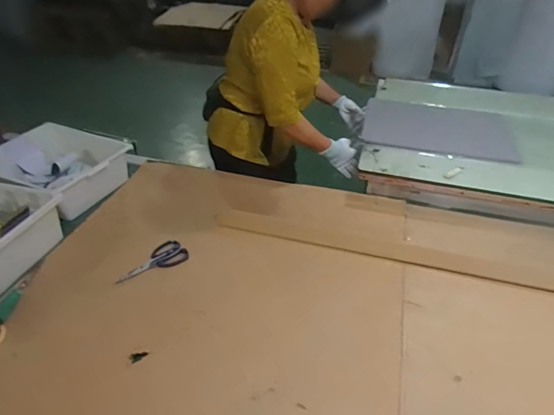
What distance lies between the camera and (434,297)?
2.943 ft

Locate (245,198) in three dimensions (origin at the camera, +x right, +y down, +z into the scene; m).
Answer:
(-0.091, -0.027, 1.178)

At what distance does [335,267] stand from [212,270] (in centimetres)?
30.2

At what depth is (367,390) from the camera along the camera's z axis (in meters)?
0.726

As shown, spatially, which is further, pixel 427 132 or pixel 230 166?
pixel 427 132

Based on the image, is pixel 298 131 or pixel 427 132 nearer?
pixel 298 131

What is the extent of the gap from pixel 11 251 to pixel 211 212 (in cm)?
48.5

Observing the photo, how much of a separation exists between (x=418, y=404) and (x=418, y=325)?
0.172 meters

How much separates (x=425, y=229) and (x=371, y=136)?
630 mm

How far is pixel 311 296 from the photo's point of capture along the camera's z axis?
91.5 cm

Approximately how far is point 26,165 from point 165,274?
0.740 metres

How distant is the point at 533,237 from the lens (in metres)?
1.078

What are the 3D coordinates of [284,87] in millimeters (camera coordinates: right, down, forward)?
(23, -377, 1244)

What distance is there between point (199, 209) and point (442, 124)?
1055mm

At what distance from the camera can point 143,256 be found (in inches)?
39.25

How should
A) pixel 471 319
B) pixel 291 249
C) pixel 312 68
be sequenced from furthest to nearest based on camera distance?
pixel 312 68
pixel 291 249
pixel 471 319

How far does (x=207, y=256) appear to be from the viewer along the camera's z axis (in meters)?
1.007

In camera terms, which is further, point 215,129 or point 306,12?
point 215,129

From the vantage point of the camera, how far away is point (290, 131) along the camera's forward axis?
1283 mm

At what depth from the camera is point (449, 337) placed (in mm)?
812

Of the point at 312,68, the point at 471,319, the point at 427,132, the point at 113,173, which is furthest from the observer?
the point at 427,132

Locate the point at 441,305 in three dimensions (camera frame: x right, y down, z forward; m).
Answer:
(0.367, 0.218, 0.880)

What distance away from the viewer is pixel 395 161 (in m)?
1.223
